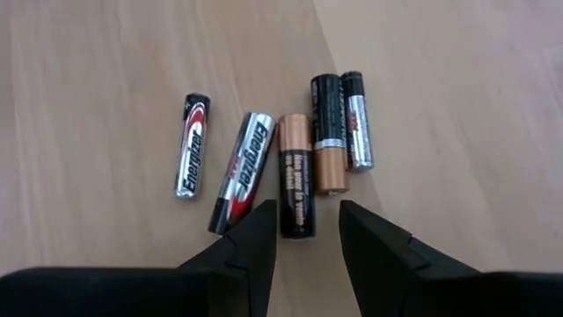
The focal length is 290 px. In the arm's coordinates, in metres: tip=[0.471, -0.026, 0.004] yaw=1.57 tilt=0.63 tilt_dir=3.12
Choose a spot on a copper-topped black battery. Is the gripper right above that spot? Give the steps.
Copper-topped black battery: at (297, 174)
Where the gripper would land: (310, 208)
Error right in the image ≈ -0.005 m
Error up in the image ≈ 0.012 m
Image right, in the arm's axes = (cos(yaw), sin(yaw)) = (cos(1.57), sin(1.57)) = (0.001, 1.000)
Image up, in the arm's axes = (-sin(yaw), cos(yaw)) = (-1.000, 0.001)
Move = error right · image right + error up · image up = -0.005 · (0.001, 1.000) + 0.012 · (-1.000, 0.001) = (-0.012, -0.005) m
New position = tip + move = (0.471, -0.026) + (-0.012, -0.005) = (0.459, -0.031) m
Distance to move = √((-0.012)² + (-0.005)²) = 0.013 m
Lined up (within 0.02 m)? 0.013 < 0.02, so yes
